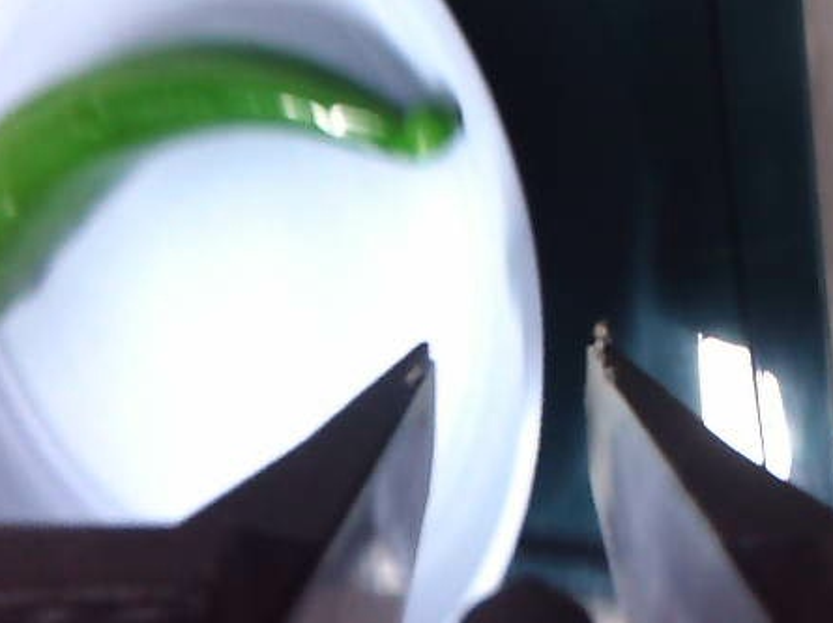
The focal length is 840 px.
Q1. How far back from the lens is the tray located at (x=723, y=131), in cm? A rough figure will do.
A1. Roughly 14 cm

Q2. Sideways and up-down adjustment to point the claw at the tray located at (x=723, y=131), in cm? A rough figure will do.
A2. Right by 3 cm / up by 3 cm

